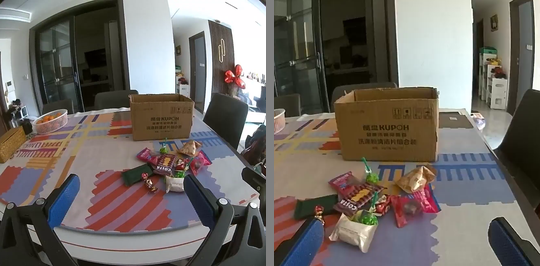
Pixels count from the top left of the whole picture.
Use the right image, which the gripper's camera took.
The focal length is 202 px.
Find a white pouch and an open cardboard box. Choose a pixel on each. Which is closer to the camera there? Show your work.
White pouch: pixel (355, 230), depth ≈ 26.5 cm
Open cardboard box: pixel (388, 126), depth ≈ 43.1 cm
Depths: 26.5 < 43.1
Closer to the camera: white pouch
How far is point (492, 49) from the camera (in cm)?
345.9
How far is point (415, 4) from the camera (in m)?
1.211
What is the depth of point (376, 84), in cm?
100.6
